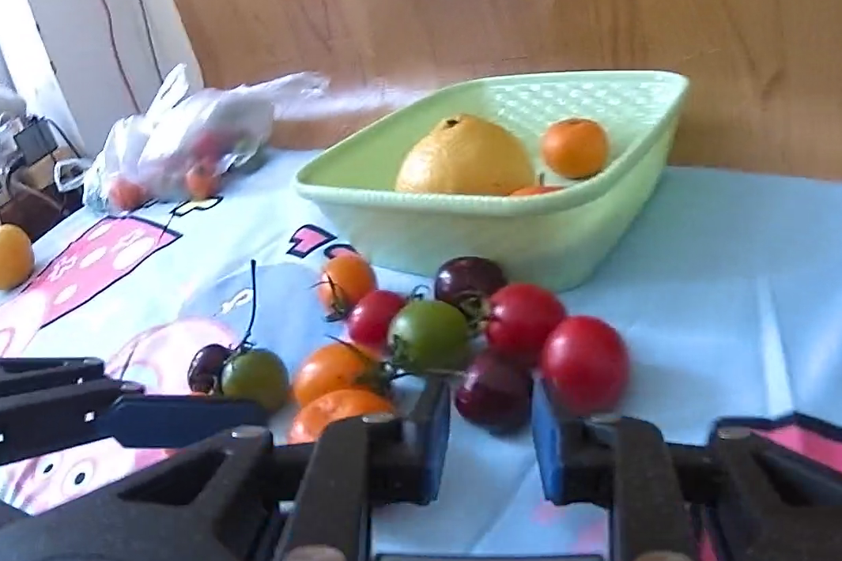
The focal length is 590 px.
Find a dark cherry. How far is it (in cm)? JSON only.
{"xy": [493, 393], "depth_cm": 17.4}
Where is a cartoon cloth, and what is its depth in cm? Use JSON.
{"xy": [778, 299], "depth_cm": 19.6}
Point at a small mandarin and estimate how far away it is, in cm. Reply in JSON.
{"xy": [575, 147], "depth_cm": 30.6}
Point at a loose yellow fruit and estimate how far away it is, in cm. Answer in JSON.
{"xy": [5, 256], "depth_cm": 41.8}
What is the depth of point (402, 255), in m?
0.261
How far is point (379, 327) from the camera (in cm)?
21.6
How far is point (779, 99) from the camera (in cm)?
29.5
